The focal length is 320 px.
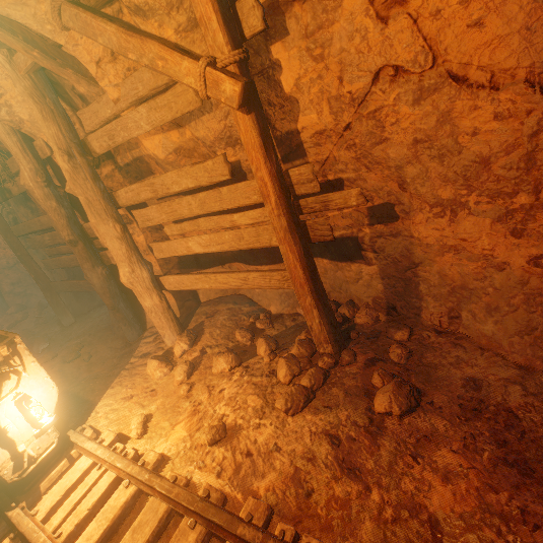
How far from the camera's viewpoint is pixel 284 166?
11.2 ft

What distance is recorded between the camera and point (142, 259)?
449cm

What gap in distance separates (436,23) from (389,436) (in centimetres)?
301

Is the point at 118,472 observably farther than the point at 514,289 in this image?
Yes

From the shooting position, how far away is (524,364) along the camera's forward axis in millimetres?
2675

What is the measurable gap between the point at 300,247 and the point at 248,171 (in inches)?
45.5

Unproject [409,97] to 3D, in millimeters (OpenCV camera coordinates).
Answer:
(1044, -1327, 2430)

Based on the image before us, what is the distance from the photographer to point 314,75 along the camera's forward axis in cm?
265

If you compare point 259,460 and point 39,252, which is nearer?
point 259,460

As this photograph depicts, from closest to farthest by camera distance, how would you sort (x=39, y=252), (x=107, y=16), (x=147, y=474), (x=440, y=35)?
(x=440, y=35) → (x=107, y=16) → (x=147, y=474) → (x=39, y=252)

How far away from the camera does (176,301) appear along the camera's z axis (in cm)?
562

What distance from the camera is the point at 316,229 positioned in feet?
9.93

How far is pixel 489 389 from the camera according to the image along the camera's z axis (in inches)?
108

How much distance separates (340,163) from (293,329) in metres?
2.25

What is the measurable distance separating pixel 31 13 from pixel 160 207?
205 cm

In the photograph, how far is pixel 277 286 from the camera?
3661mm

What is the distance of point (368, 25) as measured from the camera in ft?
7.40

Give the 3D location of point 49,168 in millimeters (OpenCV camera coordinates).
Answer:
(-3529, -1634, 4903)

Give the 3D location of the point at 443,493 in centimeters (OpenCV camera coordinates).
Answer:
(113, 146, 230)

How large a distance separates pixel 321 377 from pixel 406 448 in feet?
2.83

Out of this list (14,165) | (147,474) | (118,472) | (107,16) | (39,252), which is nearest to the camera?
(107,16)

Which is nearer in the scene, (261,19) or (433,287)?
(261,19)

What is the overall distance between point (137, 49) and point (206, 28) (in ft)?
1.96
